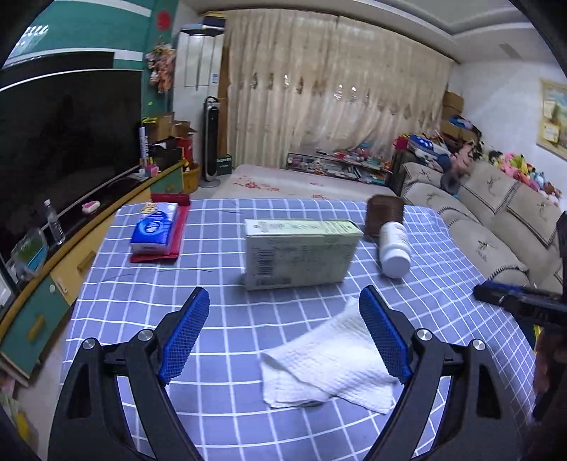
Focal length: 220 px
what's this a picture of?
A living room seen from behind a black two-finger gripper, with a table of household items in front of it.
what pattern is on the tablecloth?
A grid of white lines on blue.
How far into the scene is the red folder at pixel (177, 245), counting from the camera? Measure in centimeters. A rough figure will do. Leave out the unit.
26
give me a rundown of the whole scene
A gripper with blue finger pads is over a covered table holding a box, a white bottle, a dark brown cylindrical object, a crumpled white towel and a blue pack on something red. Around the table are a big TV on a wooden cabinet, a grey sofa with plush toys along its back, and a curtained window. Part of another black gripper or arm shows at the right edge.
Along the viewing direction, how far away is the brown box at pixel (384, 213)? Measure in centimeters. A rough figure will do. Leave out the unit.
32
Please report the distance between the lens and the pale green carton at pixel (301, 252). Measure in centimeters. A rough figure will do. Leave out the unit.
21
Roughly how far is the crumpled white paper towel at pixel (329, 365) from the white bottle at pixel (394, 248) in the actual scene? Measure in centimeters. A rough figure will do. Leave out the unit.
18
